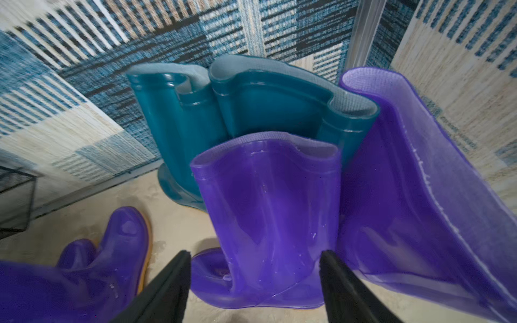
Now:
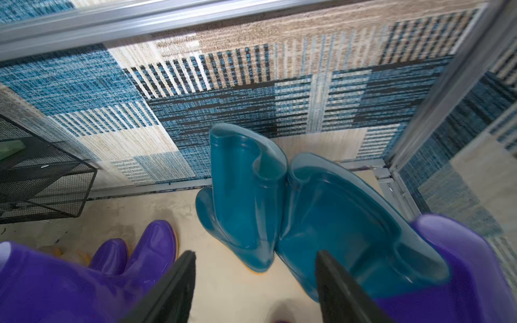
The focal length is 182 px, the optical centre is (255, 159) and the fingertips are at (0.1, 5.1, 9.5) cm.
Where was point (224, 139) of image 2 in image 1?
[145, 77]
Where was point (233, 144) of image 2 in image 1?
[159, 85]
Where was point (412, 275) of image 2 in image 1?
[349, 123]
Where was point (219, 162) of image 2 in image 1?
[150, 106]
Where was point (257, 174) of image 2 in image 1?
[181, 93]
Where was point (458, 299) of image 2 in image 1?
[386, 139]
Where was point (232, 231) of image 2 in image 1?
[194, 185]
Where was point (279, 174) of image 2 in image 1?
[202, 85]
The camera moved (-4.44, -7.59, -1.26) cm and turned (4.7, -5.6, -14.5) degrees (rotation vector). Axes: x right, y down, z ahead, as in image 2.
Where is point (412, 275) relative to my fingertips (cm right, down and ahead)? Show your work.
In image 1: (349, 123)
Lens distortion: small, but non-square pixels can throw off triangulation
Estimated depth ≈ 14.5 cm
Right of the camera ≈ 12.5 cm
Down from the camera ≈ 8.6 cm
From the fingertips = (right, down, depth) - fingertips = (12.5, 8.6, 14.5) - (0.1, 5.1, 9.5) = (12.4, 3.5, 5.0) cm
Between the fingers? no
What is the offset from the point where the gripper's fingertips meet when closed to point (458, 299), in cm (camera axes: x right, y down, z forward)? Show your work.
In image 1: (386, 139)
Lens distortion: small, but non-square pixels can throw off triangulation
Estimated depth ≈ 13.2 cm
Right of the camera ≈ 14.8 cm
Down from the camera ≈ 9.5 cm
From the fingertips = (right, down, depth) - fingertips = (14.8, 9.5, 13.2) - (0.1, 5.1, 9.5) = (14.7, 4.4, 3.7) cm
Between the fingers? no
